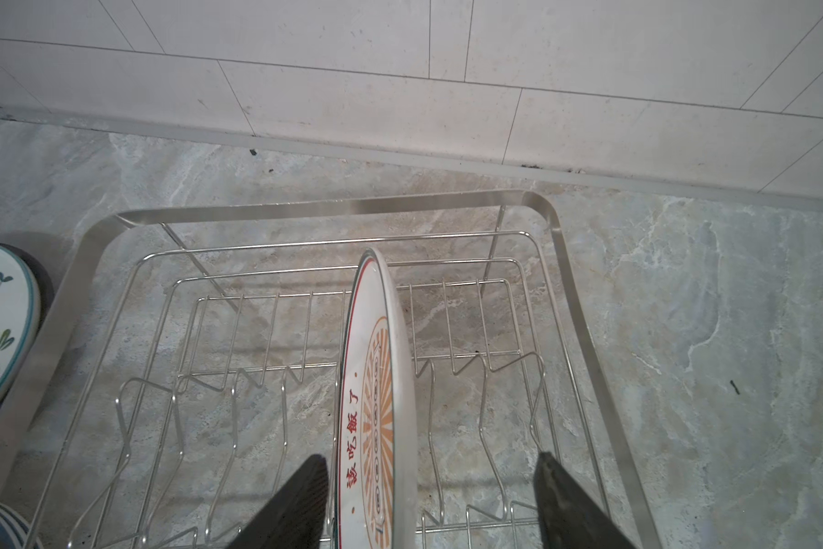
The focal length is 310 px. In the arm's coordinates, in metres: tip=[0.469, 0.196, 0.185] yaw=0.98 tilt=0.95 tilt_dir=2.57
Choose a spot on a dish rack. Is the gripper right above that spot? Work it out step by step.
Dish rack: pixel (211, 387)
Spot straight below the gripper: (425, 470)
Offset right in the image ~ -0.185 m
Offset up in the image ~ 0.062 m
Image right, in the arm's axes = (cos(yaw), sin(yaw)) = (cos(0.98), sin(0.98)) = (0.557, 0.830)
Image up, in the arm's axes = (-sin(yaw), cos(yaw)) = (-0.830, 0.557)
Move = offset right * image right + offset up * image up = -0.185 * (0.557, 0.830) + 0.062 * (-0.830, 0.557) = (-0.155, -0.119) m
Goal = tip + move = (0.469, 0.196) + (-0.155, -0.119) = (0.314, 0.077) m
Distance to move = sqrt((-0.155)**2 + (-0.119)**2) = 0.195 m
Lined up (within 0.02 m)? 0.195 >= 0.02, so no
